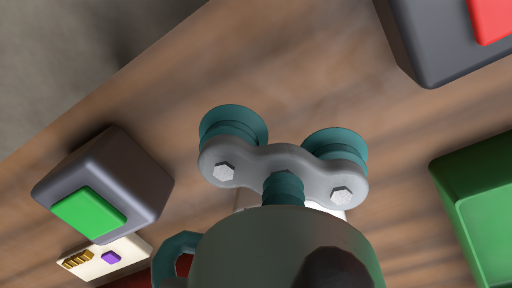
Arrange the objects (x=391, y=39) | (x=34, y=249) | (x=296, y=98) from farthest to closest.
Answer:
(x=34, y=249) > (x=296, y=98) > (x=391, y=39)

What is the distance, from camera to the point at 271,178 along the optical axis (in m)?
0.11

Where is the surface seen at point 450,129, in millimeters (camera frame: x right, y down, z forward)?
(157, -12, 226)

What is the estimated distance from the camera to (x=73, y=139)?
26.0 centimetres

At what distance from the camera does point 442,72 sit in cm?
15.3

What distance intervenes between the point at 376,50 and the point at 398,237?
0.21m

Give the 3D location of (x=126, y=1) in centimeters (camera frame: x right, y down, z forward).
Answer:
(-42.2, -46.5, 91.5)

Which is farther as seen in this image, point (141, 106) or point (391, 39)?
point (141, 106)

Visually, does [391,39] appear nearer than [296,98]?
Yes

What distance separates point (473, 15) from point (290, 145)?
0.11 metres

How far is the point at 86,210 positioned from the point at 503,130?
0.33m

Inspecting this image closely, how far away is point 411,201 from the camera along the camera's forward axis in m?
0.27

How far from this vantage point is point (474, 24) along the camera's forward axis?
0.440 ft

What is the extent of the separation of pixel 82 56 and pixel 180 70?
1033mm

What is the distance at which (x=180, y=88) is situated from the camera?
0.22 m

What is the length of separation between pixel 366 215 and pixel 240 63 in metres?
0.20

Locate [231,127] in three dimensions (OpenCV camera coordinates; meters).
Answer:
(-0.010, -0.007, 0.113)

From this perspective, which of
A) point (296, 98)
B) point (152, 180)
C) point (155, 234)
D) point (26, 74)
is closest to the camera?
point (296, 98)

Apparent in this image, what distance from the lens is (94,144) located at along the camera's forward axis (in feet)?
0.71

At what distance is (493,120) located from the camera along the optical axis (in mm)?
219

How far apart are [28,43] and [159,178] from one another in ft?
3.72

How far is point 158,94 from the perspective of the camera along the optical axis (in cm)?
22.8
